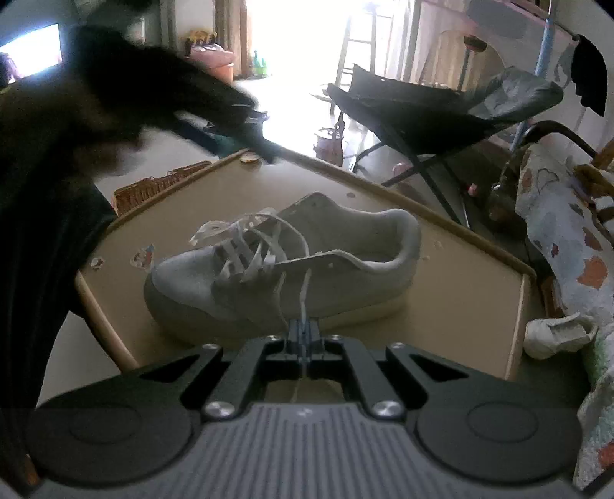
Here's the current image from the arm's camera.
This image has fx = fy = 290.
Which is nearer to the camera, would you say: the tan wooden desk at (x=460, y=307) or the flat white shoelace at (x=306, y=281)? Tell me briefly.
Looks like the flat white shoelace.
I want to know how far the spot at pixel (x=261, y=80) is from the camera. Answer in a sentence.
It's roughly 101.1 in from the lens.
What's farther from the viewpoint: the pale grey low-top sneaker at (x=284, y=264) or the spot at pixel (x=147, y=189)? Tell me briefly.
Looks like the spot at pixel (x=147, y=189).
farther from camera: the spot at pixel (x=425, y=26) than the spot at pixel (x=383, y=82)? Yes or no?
Yes
